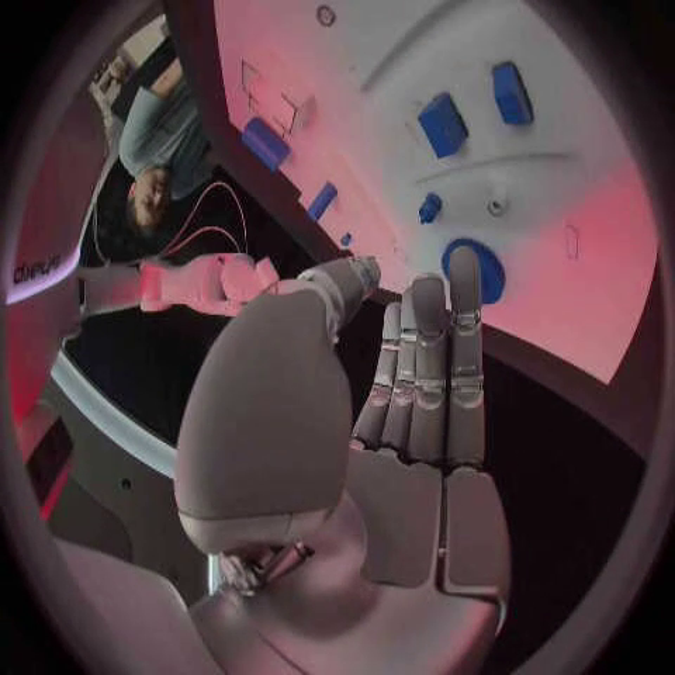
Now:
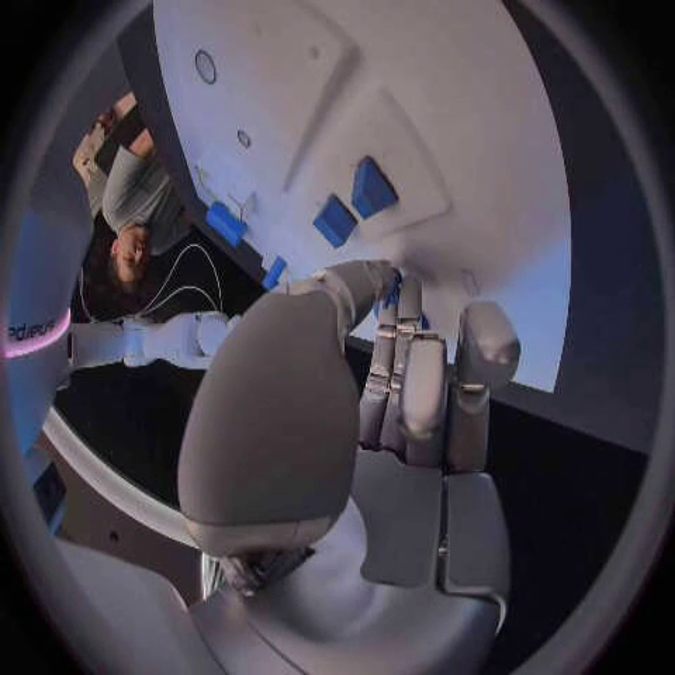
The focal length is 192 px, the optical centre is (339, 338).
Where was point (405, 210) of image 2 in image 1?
[535, 136]
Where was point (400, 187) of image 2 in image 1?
[537, 108]
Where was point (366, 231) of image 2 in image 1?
[475, 149]
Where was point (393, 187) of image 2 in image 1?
[530, 104]
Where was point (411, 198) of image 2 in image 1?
[546, 125]
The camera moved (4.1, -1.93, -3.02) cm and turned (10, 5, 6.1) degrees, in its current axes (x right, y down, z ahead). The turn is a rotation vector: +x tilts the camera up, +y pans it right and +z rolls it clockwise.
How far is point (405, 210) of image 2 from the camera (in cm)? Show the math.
Same point in image 1: (535, 136)
Lens distortion: too large to triangulate
Depth ≈ 8.7 cm
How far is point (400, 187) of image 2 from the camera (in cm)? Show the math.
Same point in image 1: (537, 108)
Lens distortion: too large to triangulate
Depth ≈ 7.9 cm
